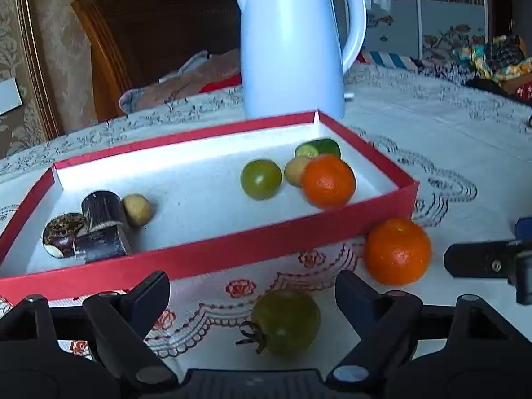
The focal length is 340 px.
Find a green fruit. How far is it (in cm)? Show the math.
Position in the image: (260, 177)
Endpoints: (240, 179), (281, 179)
Apparent size = 281 - 240 = 41 px
Physical size ≈ 3.3 cm
Depth = focal length · physical size / apparent size = 340 · 3.3 / 41 = 27.4 cm
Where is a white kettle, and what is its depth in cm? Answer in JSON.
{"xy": [295, 63], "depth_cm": 41.1}
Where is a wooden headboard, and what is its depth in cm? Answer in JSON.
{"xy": [142, 37], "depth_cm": 123.5}
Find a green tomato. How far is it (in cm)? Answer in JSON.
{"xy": [284, 323], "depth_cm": 14.7}
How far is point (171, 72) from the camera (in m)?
1.390
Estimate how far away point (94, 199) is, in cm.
23.4
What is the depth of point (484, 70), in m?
1.078
